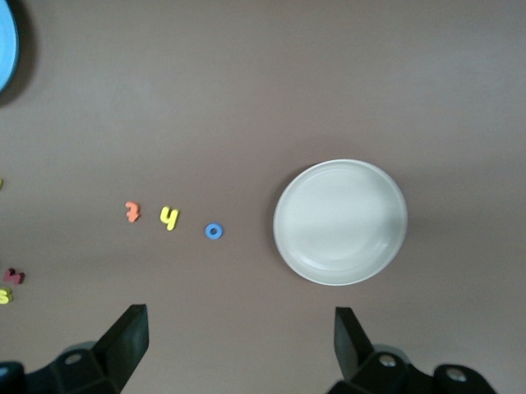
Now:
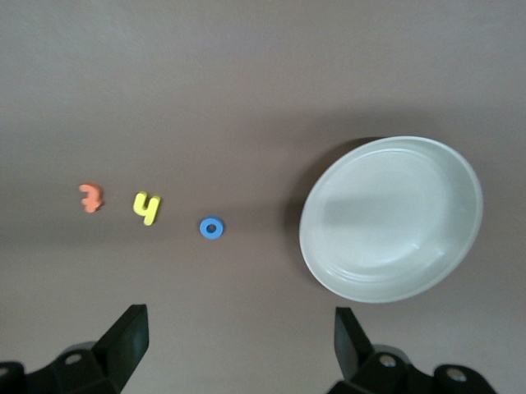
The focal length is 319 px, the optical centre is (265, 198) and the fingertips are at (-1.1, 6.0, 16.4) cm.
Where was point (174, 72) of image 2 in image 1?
[187, 127]
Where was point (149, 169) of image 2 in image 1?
[171, 190]
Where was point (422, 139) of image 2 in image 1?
[354, 161]
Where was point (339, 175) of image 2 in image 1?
[300, 189]
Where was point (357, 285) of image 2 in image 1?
[325, 273]
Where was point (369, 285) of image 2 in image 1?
[334, 272]
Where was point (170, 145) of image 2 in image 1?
[185, 174]
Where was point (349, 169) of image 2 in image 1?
[306, 185]
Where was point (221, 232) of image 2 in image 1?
[221, 234]
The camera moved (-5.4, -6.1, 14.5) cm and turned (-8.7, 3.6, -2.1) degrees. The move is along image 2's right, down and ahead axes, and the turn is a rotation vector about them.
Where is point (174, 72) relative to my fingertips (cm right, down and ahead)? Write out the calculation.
Same point in image 1: (187, 127)
Lens distortion: small
With the camera's turn undone = (187, 127) rotated by (8.7, -3.6, 2.1) degrees = (165, 69)
Parallax in x = 165 - 174 = -9 px, too small to triangulate
Estimated depth: about 29.7 cm
Right of the camera = (x - centre x) * depth / focal length = (174 - 265) * 29.7 / 319 = -8.5 cm
Down from the camera = (y - centre y) * depth / focal length = (72 - 198) * 29.7 / 319 = -11.7 cm
From the fingertips = (right, down, depth) - fingertips = (-8.5, -11.7, 29.7) - (-1.1, 6.0, 16.4) = (-7.4, -17.7, 13.3) cm
Between the fingers? no
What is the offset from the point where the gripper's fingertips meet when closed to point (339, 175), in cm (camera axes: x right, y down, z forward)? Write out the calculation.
Same point in image 1: (300, 189)
Lens distortion: small
With the camera's turn undone = (300, 189) rotated by (8.7, -3.6, 2.1) degrees = (281, 141)
Parallax in x = 281 - 339 = -58 px
Pixels from centre = 281 - 265 = 16 px
Depth = (focal length * move right - pixels from centre * move ahead) / parallax = (319 * (-5.4) - 16 * 14.5) / (-58) = (-1722.6 - 232) / (-58) = -1954.6 / (-58) = 33.7 cm
Right of the camera = (x - centre x) * depth / focal length = (339 - 265) * 33.7 / 319 = 7.8 cm
Down from the camera = (y - centre y) * depth / focal length = (175 - 198) * 33.7 / 319 = -2.4 cm
From the fingertips = (right, down, depth) - fingertips = (7.8, -2.4, 33.7) - (-1.1, 6.0, 16.4) = (8.9, -8.4, 17.3) cm
Between the fingers? no
